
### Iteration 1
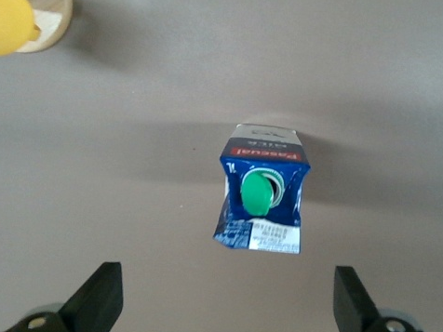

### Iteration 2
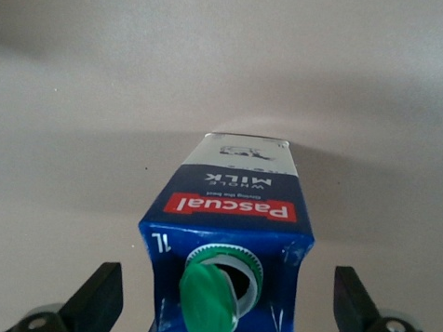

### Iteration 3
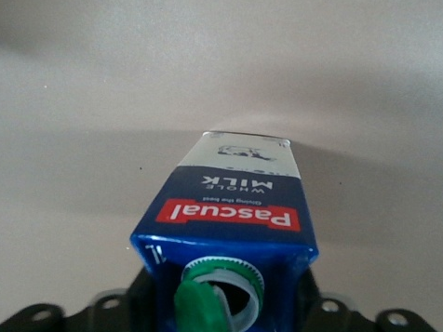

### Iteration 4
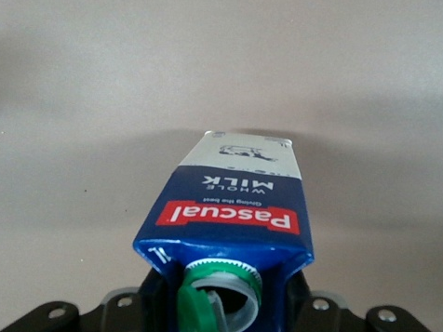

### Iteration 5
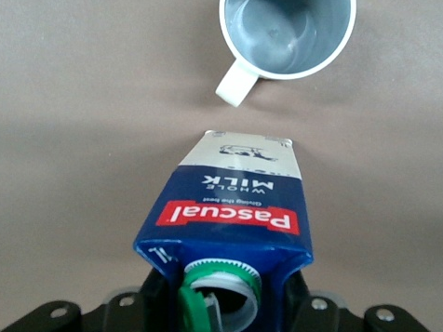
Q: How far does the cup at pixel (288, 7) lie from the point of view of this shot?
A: The image puts the cup at pixel (288, 7) at a depth of 0.294 m.
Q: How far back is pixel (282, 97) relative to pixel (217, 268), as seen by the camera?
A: How much farther pixel (282, 97) is than pixel (217, 268) from the camera: 0.175 m.
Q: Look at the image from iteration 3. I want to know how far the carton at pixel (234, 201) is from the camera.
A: From where the picture was taken, the carton at pixel (234, 201) is about 0.168 m away.
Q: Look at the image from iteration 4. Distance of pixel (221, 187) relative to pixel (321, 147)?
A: The direct distance between pixel (321, 147) and pixel (221, 187) works out to 0.224 m.
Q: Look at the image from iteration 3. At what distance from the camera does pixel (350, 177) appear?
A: From where the picture was taken, pixel (350, 177) is about 0.314 m away.
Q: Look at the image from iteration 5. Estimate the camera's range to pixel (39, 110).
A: The camera is separated from pixel (39, 110) by 0.323 m.
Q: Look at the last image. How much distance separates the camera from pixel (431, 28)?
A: The z-distance from the camera to pixel (431, 28) is 0.292 m.
